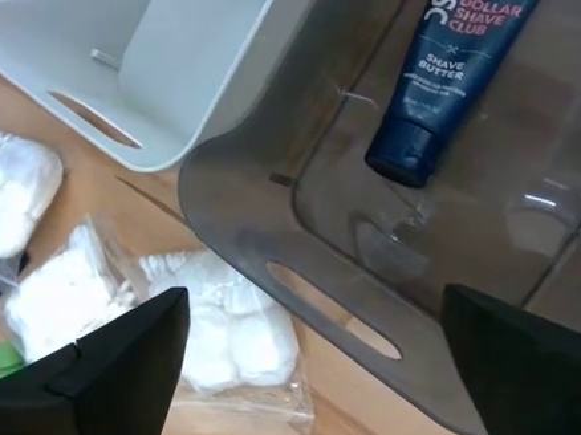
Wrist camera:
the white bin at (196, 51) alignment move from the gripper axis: 2.4 inches left, 2.7 inches up
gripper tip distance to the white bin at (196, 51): 7.8 inches
